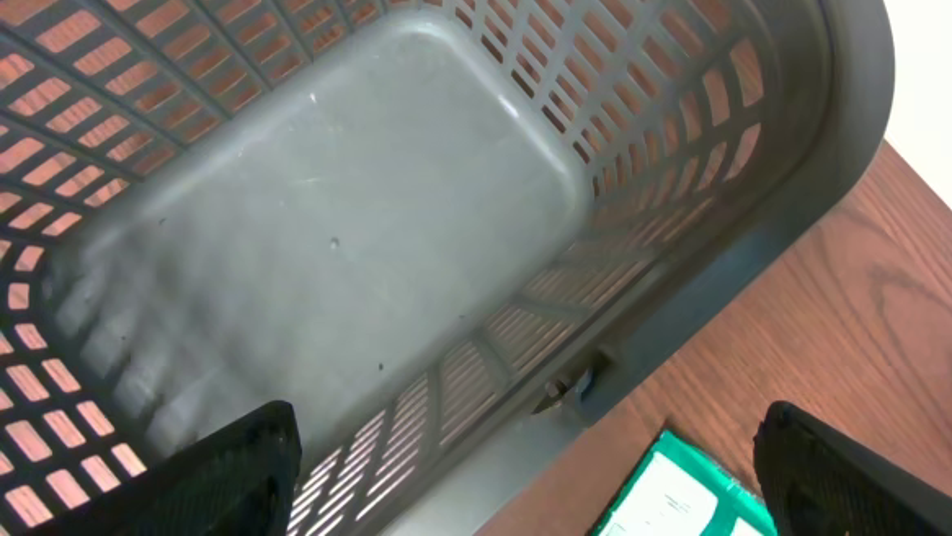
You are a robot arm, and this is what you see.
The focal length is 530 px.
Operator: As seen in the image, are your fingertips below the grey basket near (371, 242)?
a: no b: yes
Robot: b: yes
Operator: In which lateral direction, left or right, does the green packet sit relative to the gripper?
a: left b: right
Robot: b: right
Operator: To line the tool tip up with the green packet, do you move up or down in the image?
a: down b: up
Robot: a: down
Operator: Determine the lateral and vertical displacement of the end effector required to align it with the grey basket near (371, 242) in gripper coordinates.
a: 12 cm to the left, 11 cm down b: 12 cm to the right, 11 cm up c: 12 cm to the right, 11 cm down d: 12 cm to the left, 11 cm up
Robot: a: 12 cm to the left, 11 cm down
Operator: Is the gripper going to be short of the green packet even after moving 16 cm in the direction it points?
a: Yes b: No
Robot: a: Yes
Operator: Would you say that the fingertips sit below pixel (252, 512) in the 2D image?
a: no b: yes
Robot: a: no
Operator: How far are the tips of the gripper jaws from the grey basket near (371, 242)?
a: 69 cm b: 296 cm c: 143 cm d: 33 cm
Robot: d: 33 cm
